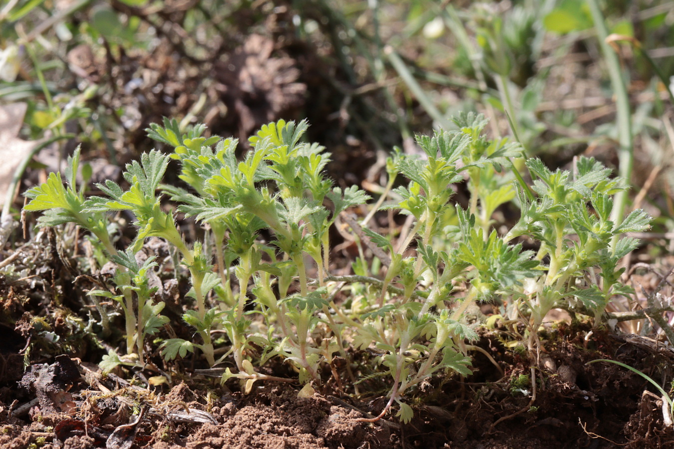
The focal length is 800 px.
<question>Give me the depth of the parsley piert plant @ x=294, y=250. Give it in millimeters.</question>
<answer>161</answer>
<question>Determine the length of the parsley piert plant @ x=294, y=250. Give it in millimeters.</question>
<answer>130</answer>
